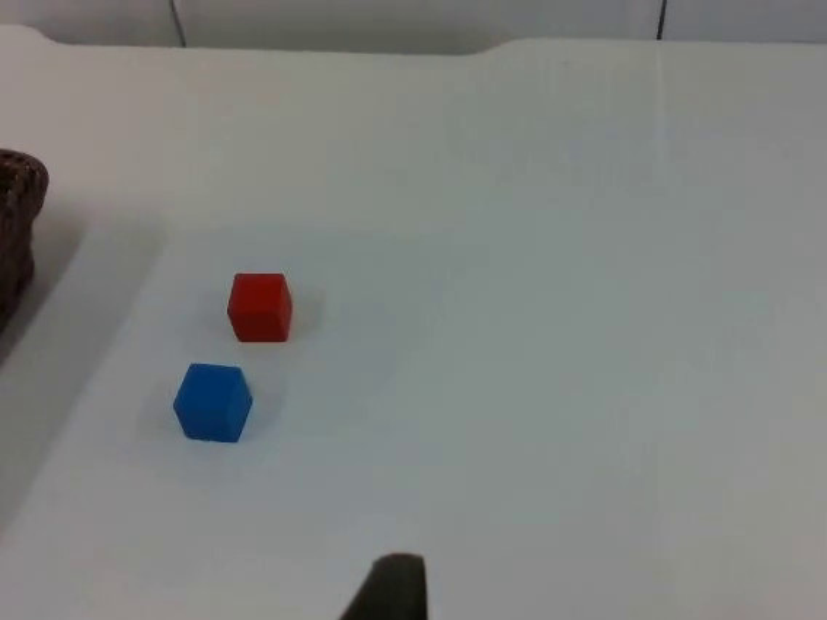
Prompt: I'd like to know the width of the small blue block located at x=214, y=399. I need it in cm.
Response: 3.9 centimetres

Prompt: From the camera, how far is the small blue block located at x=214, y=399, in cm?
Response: 46.2 centimetres

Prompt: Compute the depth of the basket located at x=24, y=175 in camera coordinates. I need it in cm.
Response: 51.4 centimetres

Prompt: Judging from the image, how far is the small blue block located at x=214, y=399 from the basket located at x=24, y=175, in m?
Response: 0.185 metres

